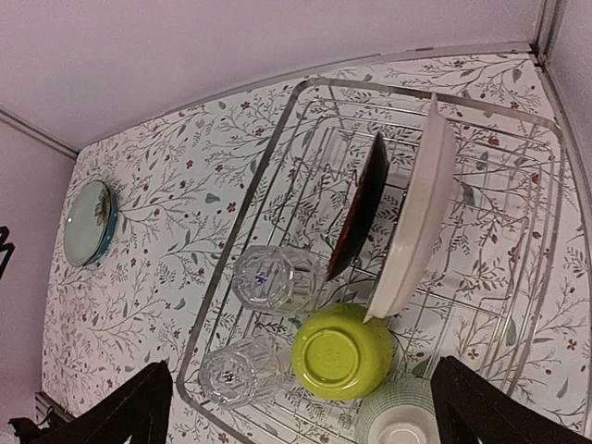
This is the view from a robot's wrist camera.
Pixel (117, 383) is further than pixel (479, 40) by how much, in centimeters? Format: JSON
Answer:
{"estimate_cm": 7.2}
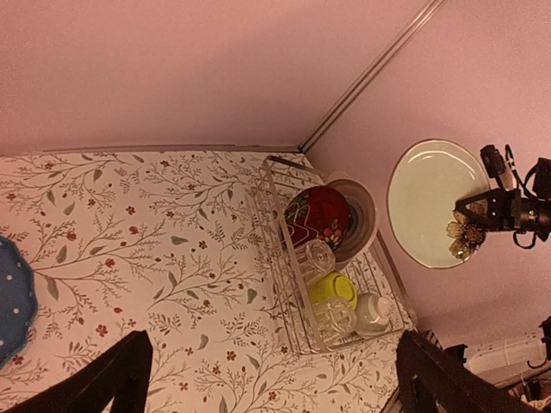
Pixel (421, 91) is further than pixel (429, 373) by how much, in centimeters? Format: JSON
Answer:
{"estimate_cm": 64.2}
